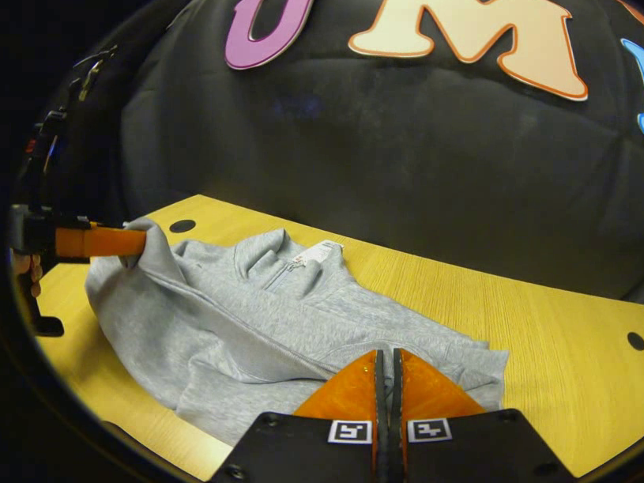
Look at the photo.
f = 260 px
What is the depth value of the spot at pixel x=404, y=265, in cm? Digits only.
39.7
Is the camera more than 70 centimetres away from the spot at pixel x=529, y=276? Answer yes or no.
No.
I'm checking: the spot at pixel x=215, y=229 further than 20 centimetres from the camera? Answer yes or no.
Yes.
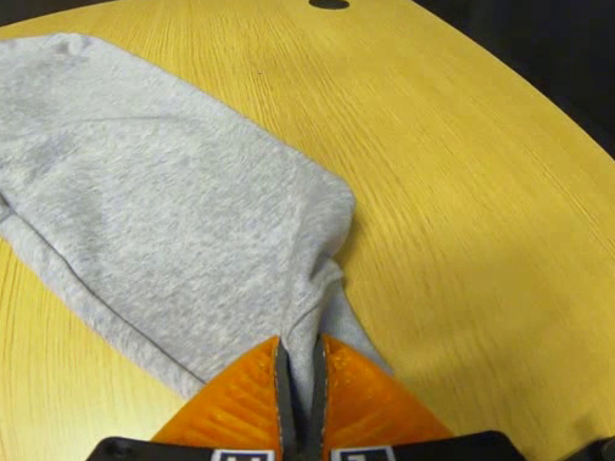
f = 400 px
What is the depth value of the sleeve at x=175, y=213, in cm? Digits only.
19.9
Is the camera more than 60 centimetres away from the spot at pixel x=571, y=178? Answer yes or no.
No.
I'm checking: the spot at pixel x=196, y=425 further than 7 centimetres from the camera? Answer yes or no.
Yes.
